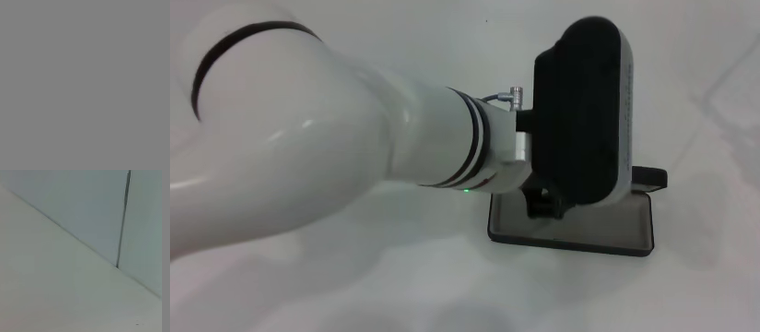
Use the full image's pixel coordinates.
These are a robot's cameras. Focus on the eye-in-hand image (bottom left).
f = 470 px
For the point at [26, 189] and the point at [19, 254], which is farther from the camera?
=> the point at [26, 189]
For the point at [132, 248] and the point at [10, 198], which is farther from the camera?
=> the point at [10, 198]
For the point at [116, 300] and the point at [80, 171], which is farther from the camera?
=> the point at [80, 171]
How far are the point at [80, 171] and the point at [139, 272] from each other?
=> roughly 18.7cm
